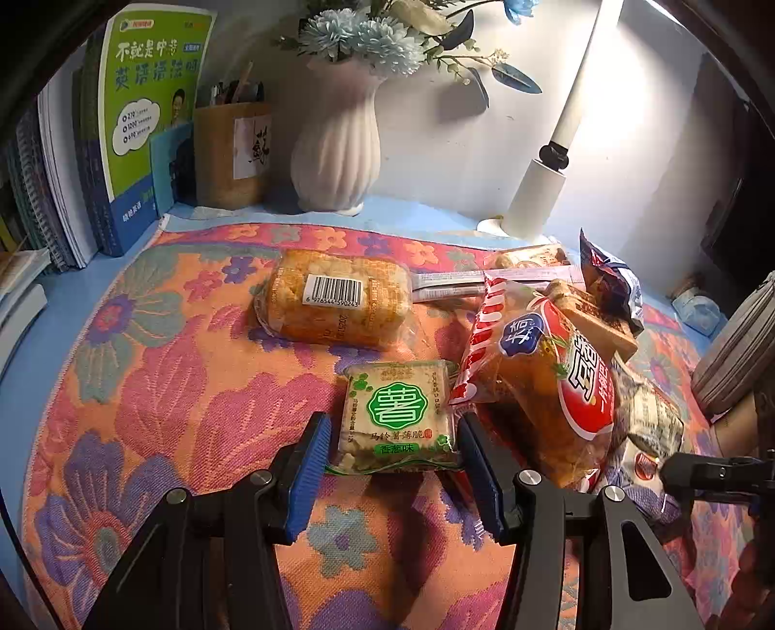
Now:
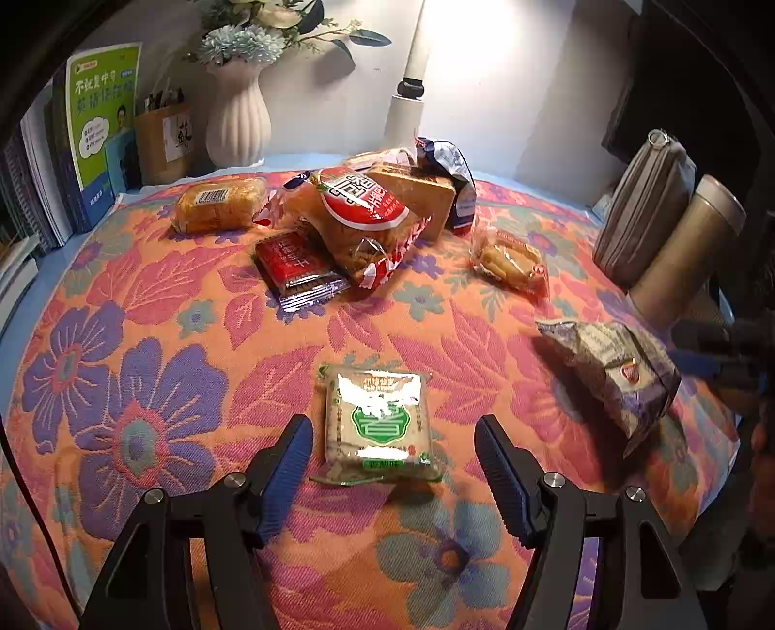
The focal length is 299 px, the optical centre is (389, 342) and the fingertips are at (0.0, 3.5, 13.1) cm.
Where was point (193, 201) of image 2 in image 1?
[303, 293]
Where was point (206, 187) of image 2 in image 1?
[318, 263]
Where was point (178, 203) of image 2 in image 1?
[268, 280]
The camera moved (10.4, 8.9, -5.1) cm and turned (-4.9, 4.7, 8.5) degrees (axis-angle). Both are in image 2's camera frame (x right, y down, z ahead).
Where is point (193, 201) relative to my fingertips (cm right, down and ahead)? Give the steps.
Same point in image 1: (303, 293)
Lens distortion: too large to triangulate
Depth ~ 19.0 cm
Right of the camera ~ -16.4 cm
Down from the camera ~ -11.9 cm
From the fingertips = (right, down, depth) - fingertips = (-16.4, -11.9, 19.0) - (0.0, 3.5, 13.1) = (-16.4, -15.4, 5.9) cm
Between the fingers? no
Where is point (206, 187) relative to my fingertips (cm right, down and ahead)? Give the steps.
Same point in image 1: (318, 263)
Lens distortion: too large to triangulate
Depth ~ 20.3 cm
Right of the camera ~ -16.4 cm
Down from the camera ~ -13.9 cm
From the fingertips = (right, down, depth) - fingertips = (-16.4, -13.9, 20.3) - (0.0, 3.5, 13.1) = (-16.4, -17.4, 7.2) cm
Between the fingers? no
